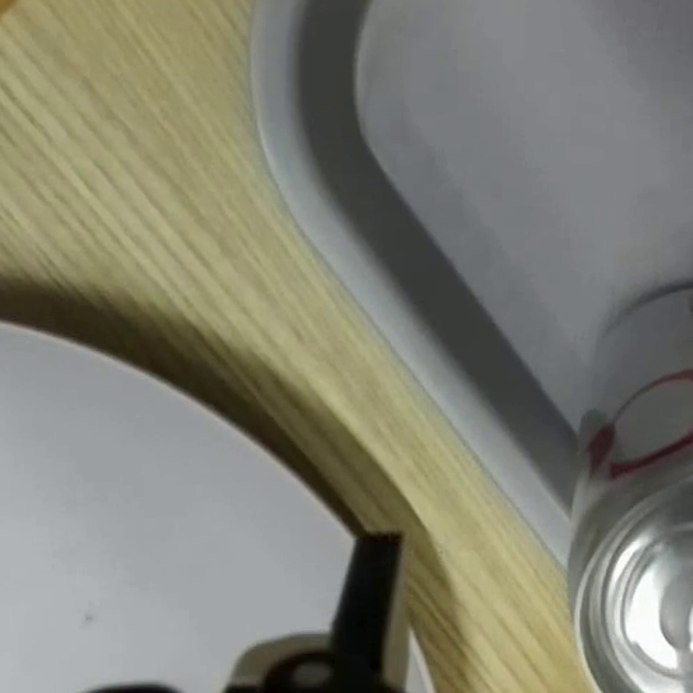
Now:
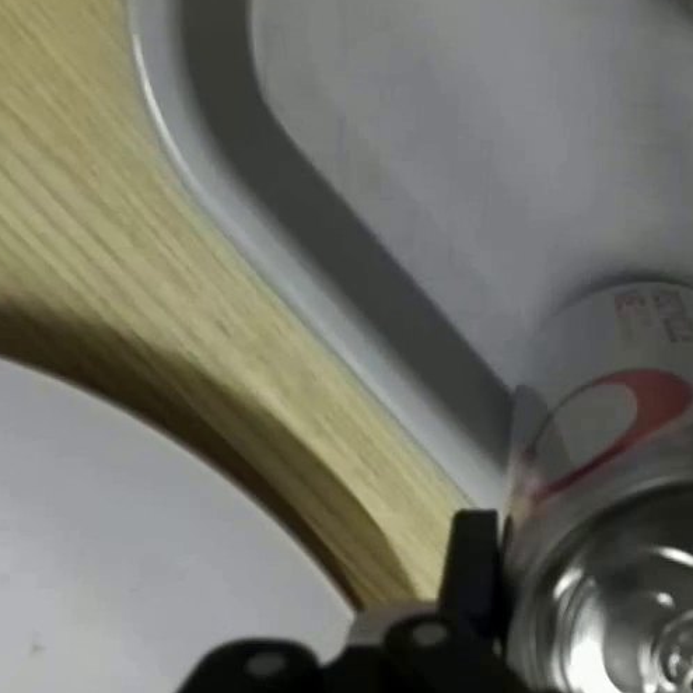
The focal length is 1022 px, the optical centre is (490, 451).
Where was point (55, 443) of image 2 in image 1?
[131, 428]
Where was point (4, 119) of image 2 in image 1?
[113, 128]
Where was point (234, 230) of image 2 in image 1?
[327, 250]
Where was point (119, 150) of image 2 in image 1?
[219, 165]
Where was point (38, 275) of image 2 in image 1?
[129, 272]
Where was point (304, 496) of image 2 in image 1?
[358, 493]
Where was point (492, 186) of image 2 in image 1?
[562, 227]
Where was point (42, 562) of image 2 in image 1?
[105, 537]
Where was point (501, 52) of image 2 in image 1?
[584, 108]
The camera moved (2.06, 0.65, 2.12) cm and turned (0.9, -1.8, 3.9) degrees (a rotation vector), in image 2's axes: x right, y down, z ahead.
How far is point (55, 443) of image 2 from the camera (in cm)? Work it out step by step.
Match in image 1: (131, 428)
Lens distortion: small
With the camera's turn undone = (131, 428) rotated by (-0.9, 1.8, -3.9) degrees = (167, 467)
Shift in x = 167 − 55 = 112 px
Pixels from centre = 167 − 490 = -323 px
Depth = (focal length × move right − pixels from centre × move ahead) ÷ shift = (1022 × 2.06 − (-323) × 2.12) ÷ 112 = (2105.32 − (-684.76)) ÷ 112 = 2790.08 ÷ 112 = 24.9 cm
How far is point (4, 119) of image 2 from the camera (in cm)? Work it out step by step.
Match in image 1: (113, 128)
Lens distortion: small
With the camera's turn undone = (113, 128) rotated by (-0.9, 1.8, -3.9) degrees = (131, 174)
Shift in x = 131 − 4 = 127 px
Pixels from centre = 131 − 490 = -359 px
Depth = (focal length × move right − pixels from centre × move ahead) ÷ shift = (1022 × 2.06 − (-359) × 2.12) ÷ 127 = (2105.32 − (-761.08)) ÷ 127 = 2866.4 ÷ 127 = 22.6 cm
